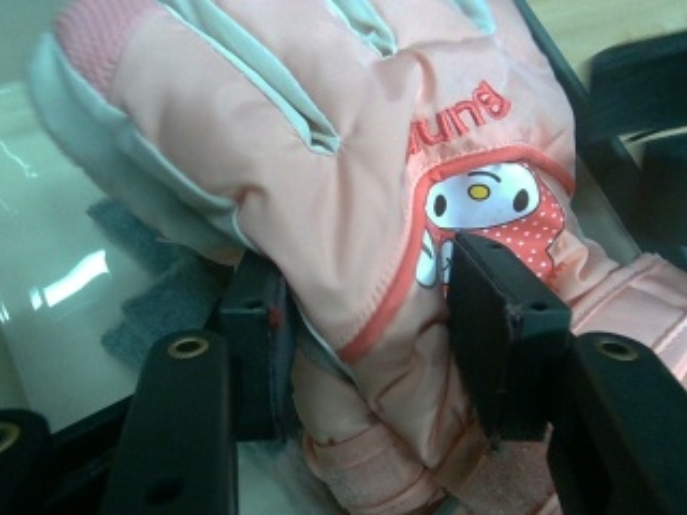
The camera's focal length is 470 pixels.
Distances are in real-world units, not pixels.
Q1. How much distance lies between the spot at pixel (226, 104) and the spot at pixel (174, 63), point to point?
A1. 0.5 inches.

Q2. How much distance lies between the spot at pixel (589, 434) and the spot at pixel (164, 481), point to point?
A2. 2.1 inches.

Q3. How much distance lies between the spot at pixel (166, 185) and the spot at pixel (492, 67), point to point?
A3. 3.0 inches.

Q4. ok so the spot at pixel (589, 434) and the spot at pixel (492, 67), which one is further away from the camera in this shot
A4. The spot at pixel (492, 67).

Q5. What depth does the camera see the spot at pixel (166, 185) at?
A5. 3.7 inches.

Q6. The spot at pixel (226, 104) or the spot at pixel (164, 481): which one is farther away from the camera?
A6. The spot at pixel (226, 104).

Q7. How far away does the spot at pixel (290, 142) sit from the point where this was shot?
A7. 3.5 inches.

